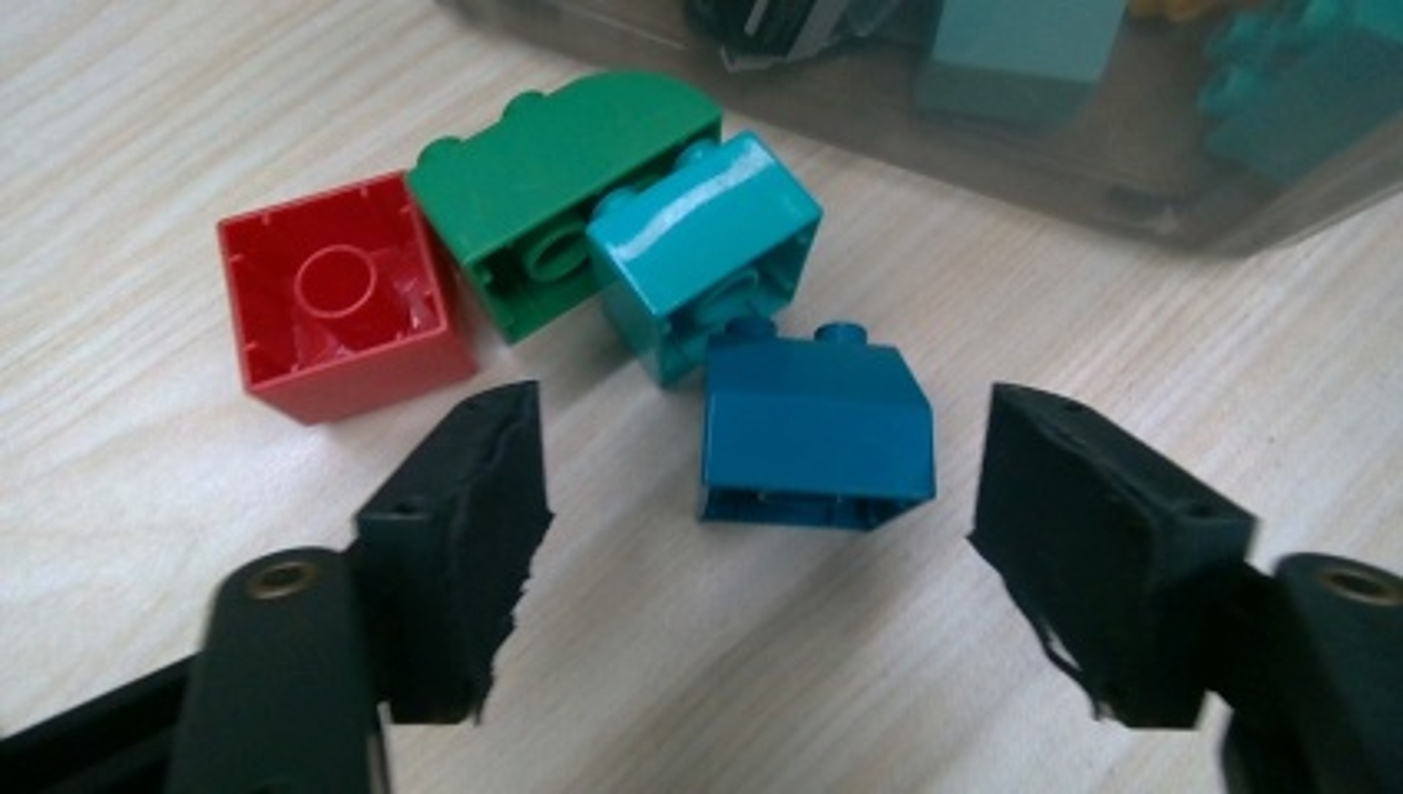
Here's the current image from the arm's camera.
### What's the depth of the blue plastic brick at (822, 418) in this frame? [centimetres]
About 9.9 cm.

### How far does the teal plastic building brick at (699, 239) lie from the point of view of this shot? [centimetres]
Its depth is about 10.8 cm.

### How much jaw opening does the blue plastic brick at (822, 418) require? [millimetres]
I'd put it at 30 mm.

